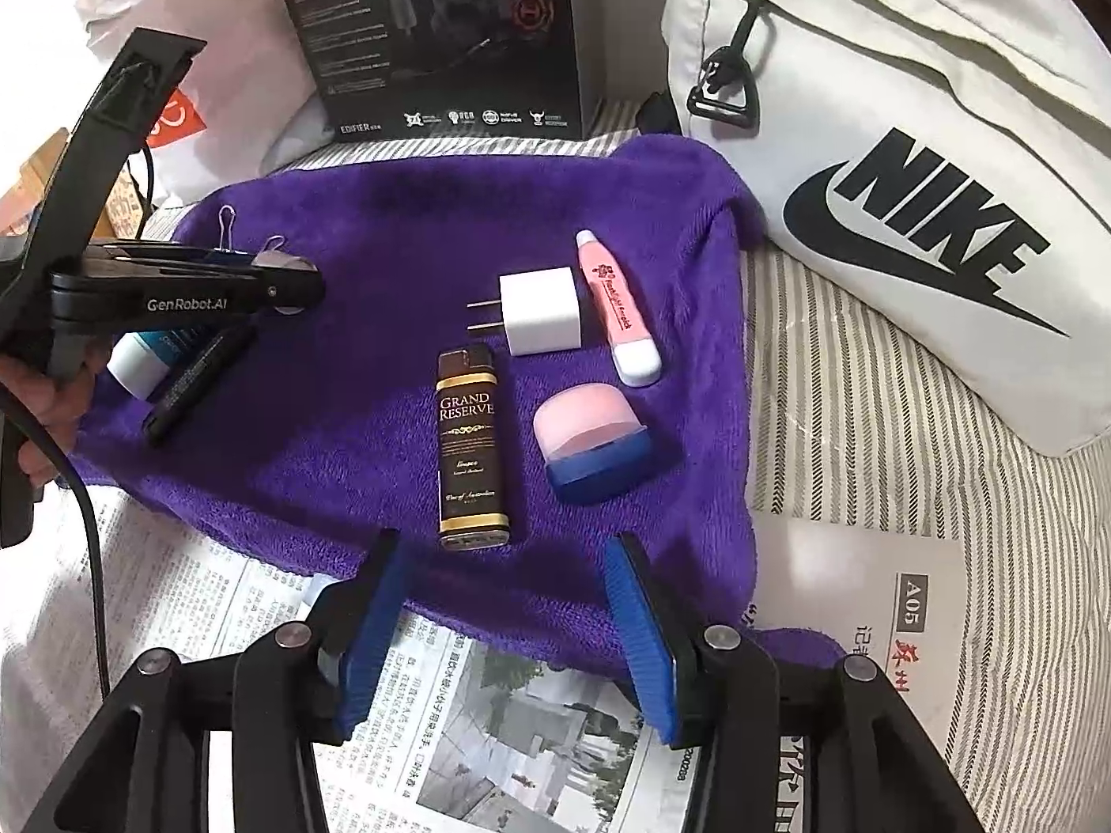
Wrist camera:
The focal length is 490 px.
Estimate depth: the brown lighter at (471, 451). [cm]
16.5 centimetres
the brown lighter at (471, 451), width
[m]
0.022 metres
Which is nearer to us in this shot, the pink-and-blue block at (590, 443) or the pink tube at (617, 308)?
The pink-and-blue block
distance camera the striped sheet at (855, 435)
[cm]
16.0 centimetres
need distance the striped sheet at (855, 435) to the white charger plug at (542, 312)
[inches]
5.3 inches
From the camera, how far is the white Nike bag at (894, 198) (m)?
0.135 metres
